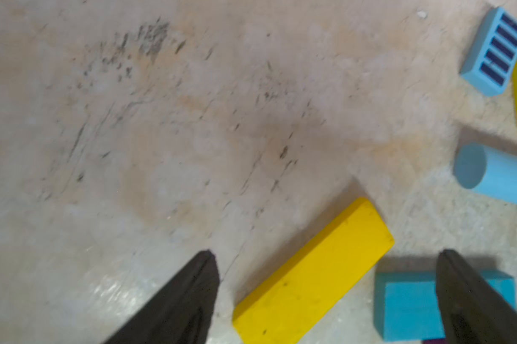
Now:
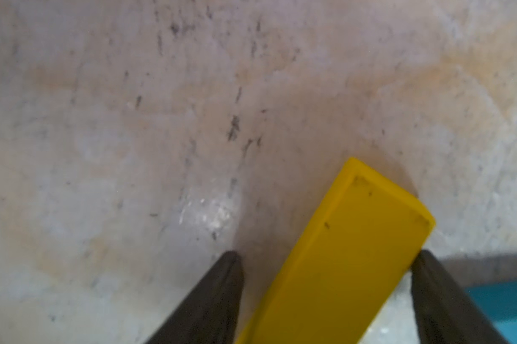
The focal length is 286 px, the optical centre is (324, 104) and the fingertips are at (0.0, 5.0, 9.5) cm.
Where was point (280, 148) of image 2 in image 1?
[306, 169]
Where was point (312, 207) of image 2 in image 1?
[316, 206]
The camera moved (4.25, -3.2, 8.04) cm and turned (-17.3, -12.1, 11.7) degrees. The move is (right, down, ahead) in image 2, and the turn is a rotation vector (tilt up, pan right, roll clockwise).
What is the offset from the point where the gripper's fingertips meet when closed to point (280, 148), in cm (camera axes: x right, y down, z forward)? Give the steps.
Match in image 1: (306, 169)
Lens distortion: small
With the camera's turn undone = (306, 169) rotated by (17.3, 12.1, -11.7) degrees = (371, 78)
Parallax in x = 371 - 280 = 91 px
Pixels from centre = 371 - 324 = 47 px
Depth = (focal length · move right - pixels from centre · move ahead) / parallax = (286 · 4.25 - 47 · 8.04) / 91 = (1215.5 - 377.88) / 91 = 837.62 / 91 = 9.2 cm
Right of the camera = (x - centre x) · depth / focal length = (280 - 324) · 9.2 / 286 = -1.4 cm
Down from the camera = (y - centre y) · depth / focal length = (148 - 104) · 9.2 / 286 = 1.4 cm
From the fingertips = (right, down, depth) - fingertips = (-1.4, 1.4, 9.2) - (0.0, 5.0, 9.5) = (-1.4, -3.6, -0.3) cm
Would closing now pinch that exact spot? no
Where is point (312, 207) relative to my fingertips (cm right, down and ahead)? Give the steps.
Match in image 1: (316, 206)
Lens distortion: small
With the camera's turn undone = (316, 206) rotated by (17.3, 12.1, -11.7) degrees = (387, 111)
Parallax in y = 111 - 207 = -96 px
Pixels from centre = 111 - 104 = 7 px
Depth = (focal length · move down - pixels from centre · move ahead) / parallax = (286 · (-3.2) - 7 · 8.04) / (-96) = (-915.2 - 56.28) / (-96) = -971.48 / (-96) = 10.1 cm
Right of the camera ≈ -0.4 cm
Down from the camera ≈ 3.4 cm
From the fingertips = (right, down, depth) - fingertips = (-0.4, 3.4, 10.1) - (0.0, 5.0, 9.5) = (-0.4, -1.6, 0.6) cm
Would closing now pinch that exact spot? maybe
